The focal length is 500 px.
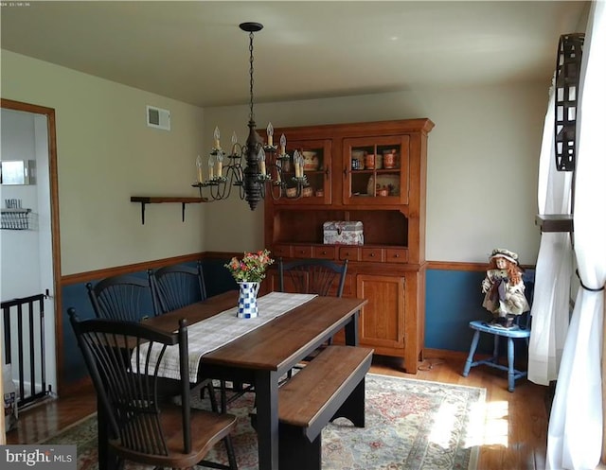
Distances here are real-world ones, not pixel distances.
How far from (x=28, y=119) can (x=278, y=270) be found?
2.24 meters

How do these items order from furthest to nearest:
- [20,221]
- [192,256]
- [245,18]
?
[192,256], [20,221], [245,18]

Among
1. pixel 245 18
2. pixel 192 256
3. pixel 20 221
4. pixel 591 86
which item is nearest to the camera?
pixel 591 86

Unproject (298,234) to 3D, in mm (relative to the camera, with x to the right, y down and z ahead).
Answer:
(-41, -9, 4797)

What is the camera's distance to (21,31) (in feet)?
9.14

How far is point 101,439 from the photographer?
92.0 inches

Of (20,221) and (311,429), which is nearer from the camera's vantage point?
(311,429)

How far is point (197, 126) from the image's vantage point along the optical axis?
5016 mm

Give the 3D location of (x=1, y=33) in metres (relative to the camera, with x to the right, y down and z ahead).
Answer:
(-1.72, -1.15, 2.82)

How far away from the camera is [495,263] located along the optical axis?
385 centimetres

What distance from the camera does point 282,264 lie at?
12.2ft

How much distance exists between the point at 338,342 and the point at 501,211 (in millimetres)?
1779

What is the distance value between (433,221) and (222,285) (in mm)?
2202

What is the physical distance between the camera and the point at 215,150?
2.74 meters

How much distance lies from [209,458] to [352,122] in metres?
3.03

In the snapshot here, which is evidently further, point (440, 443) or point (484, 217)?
point (484, 217)

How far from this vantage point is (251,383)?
2096 mm

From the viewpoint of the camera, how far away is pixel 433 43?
3.00 metres

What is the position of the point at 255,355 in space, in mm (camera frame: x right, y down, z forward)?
(-203, 510, 2100)

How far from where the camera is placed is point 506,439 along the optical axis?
291cm

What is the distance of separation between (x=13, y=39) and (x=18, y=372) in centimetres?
232

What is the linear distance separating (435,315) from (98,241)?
9.44ft

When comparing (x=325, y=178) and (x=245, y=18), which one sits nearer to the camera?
(x=245, y=18)
